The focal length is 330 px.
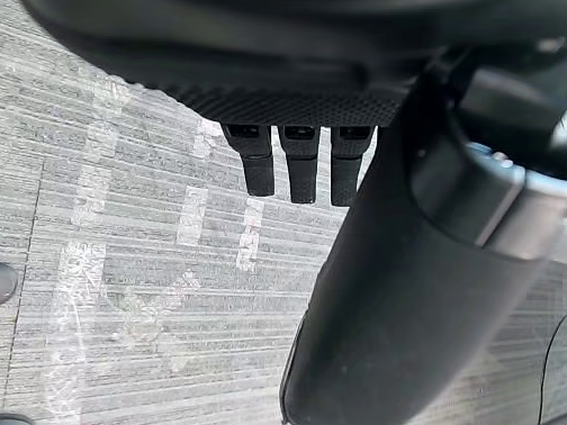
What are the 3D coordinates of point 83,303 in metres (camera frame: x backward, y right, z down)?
(-0.572, -0.313, 0.145)

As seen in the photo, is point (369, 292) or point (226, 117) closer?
point (369, 292)

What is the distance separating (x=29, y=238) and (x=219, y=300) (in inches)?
12.26

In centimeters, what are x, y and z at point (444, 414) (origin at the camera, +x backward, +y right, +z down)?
(-96.7, 50.0, 62.8)

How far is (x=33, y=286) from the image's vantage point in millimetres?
545

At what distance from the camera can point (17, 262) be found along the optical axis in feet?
1.767

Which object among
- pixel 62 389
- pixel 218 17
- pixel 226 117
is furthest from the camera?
pixel 62 389

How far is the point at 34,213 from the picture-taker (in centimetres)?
55.3

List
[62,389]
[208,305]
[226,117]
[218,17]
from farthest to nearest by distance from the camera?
[208,305], [62,389], [226,117], [218,17]

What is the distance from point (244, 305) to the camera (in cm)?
69.7

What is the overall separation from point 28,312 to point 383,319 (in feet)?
2.087

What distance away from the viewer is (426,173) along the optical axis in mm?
44

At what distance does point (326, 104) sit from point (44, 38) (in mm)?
672

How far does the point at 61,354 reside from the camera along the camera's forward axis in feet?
1.803

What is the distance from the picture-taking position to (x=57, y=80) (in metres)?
0.581

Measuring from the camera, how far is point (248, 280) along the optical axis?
70.6cm

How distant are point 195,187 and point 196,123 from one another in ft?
0.408

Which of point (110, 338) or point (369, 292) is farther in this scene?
point (110, 338)

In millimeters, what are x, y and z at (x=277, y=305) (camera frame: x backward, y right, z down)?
(-731, -12, 202)

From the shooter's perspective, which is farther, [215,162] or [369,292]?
[215,162]

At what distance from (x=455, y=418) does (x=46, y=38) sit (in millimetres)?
1364

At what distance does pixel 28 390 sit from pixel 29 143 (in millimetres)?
364

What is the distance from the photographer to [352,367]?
0.059 metres
